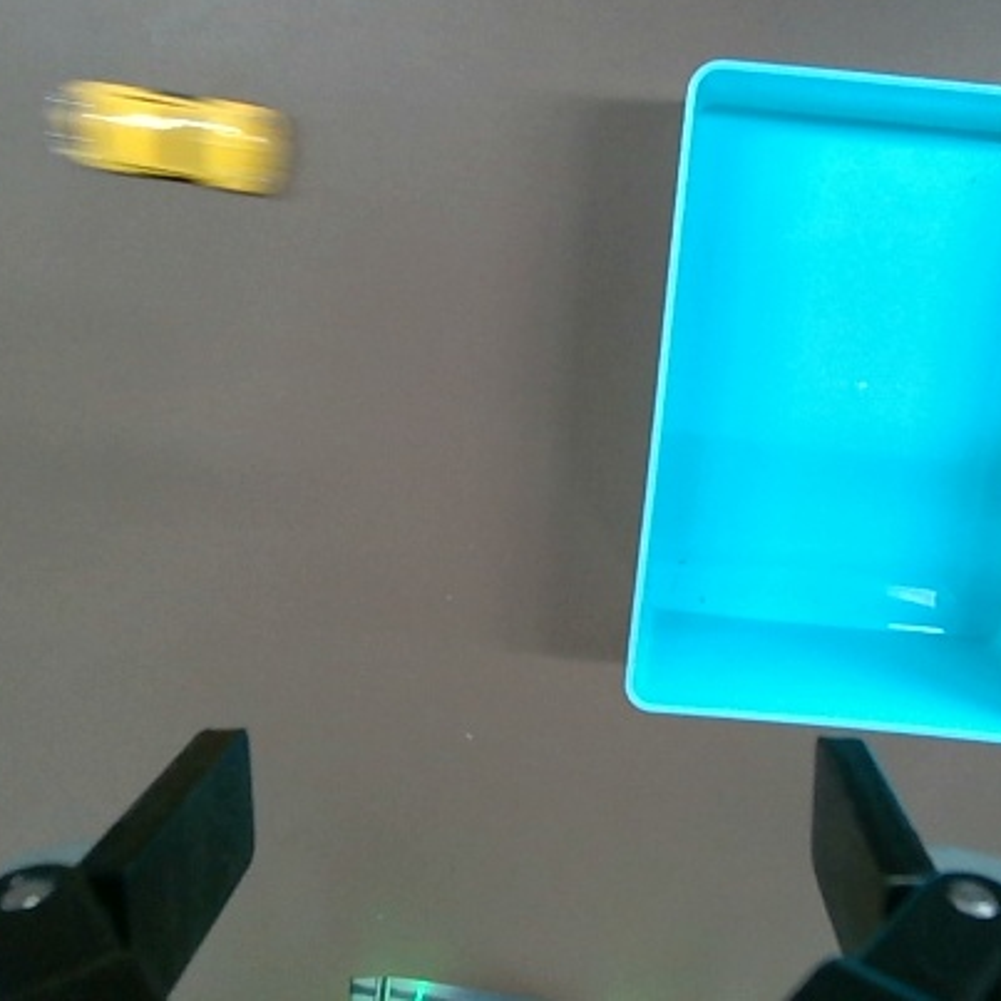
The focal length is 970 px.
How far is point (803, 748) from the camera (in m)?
0.61
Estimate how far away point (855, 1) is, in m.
0.52
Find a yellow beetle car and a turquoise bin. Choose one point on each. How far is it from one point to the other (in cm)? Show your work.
Yellow beetle car: at (105, 125), depth ≈ 53.6 cm
Turquoise bin: at (932, 279), depth ≈ 54.8 cm
Offset in the image plane ≈ 47.5 cm
Depth offset = 54.8 - 53.6 = 1.2 cm
Distance = √(offset in the image plane² + depth offset²) = √(47.5² + 1.2²) = 47.5 cm
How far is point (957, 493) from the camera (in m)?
0.57
